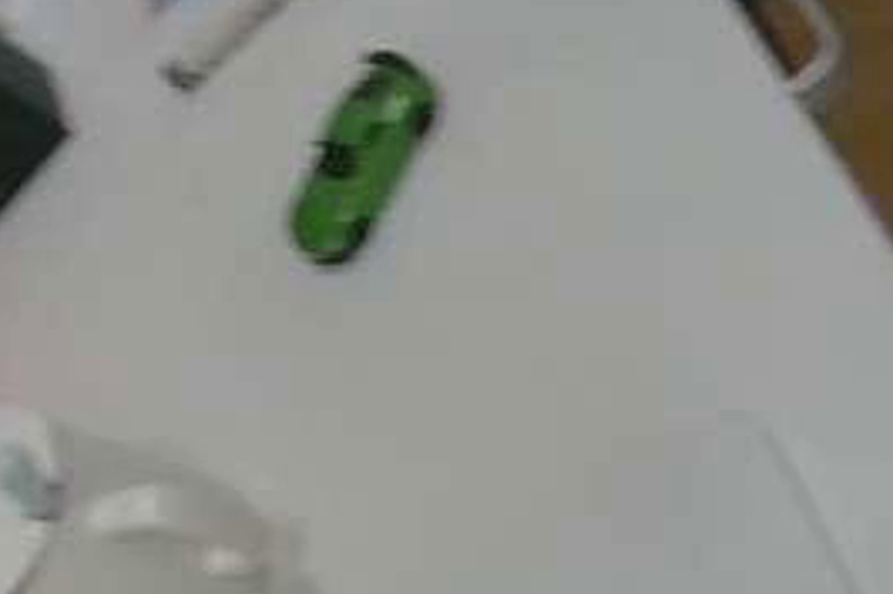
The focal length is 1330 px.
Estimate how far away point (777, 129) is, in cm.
40.9
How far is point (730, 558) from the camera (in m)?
0.36
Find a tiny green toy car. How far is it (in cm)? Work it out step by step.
Position in the image: (370, 135)
Opposite edges: (307, 252), (413, 65)
Span in the image = √((413 - 307)² + (252 - 65)²) = 215 px
Actual span ≈ 8.0 cm
Depth = focal length · actual span / span in the image = 1330 · 8.0 / 215 = 49.5 cm
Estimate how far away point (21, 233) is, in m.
0.69
